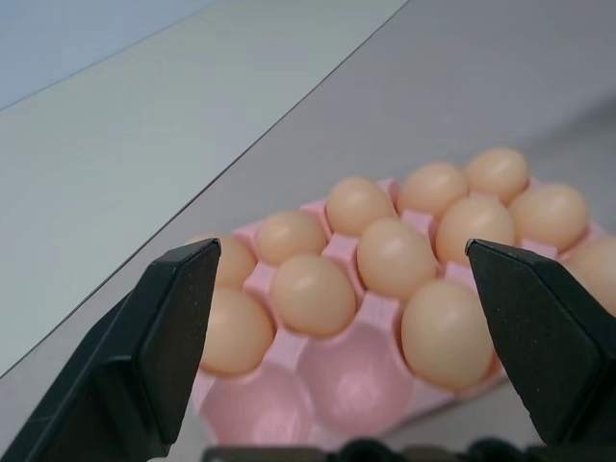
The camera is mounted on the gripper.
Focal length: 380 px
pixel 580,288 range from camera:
72 mm
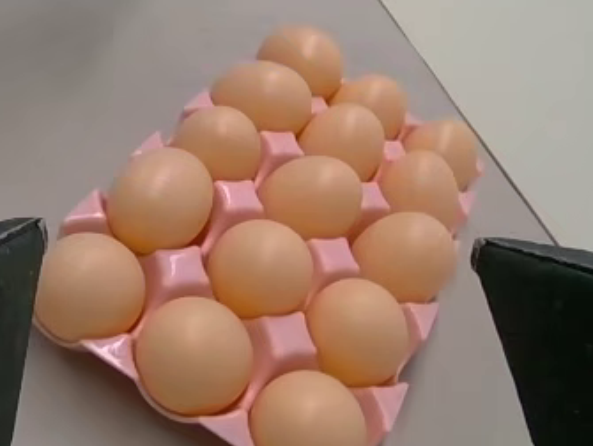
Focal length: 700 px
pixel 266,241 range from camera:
257 mm
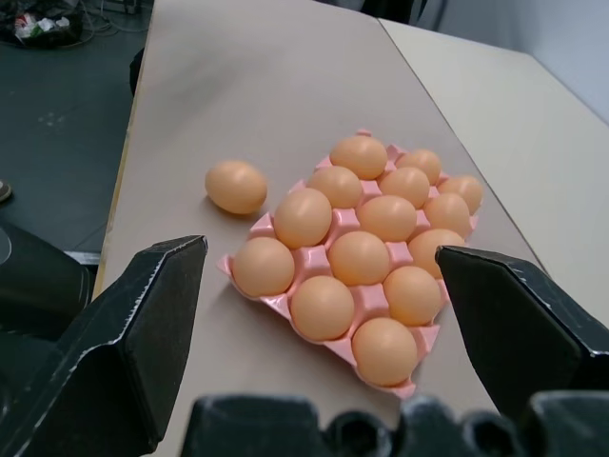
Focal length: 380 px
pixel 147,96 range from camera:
371 mm
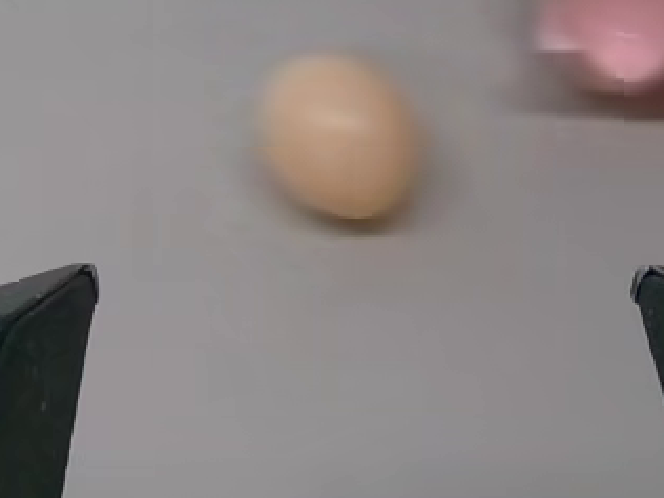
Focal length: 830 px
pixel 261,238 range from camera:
222 mm
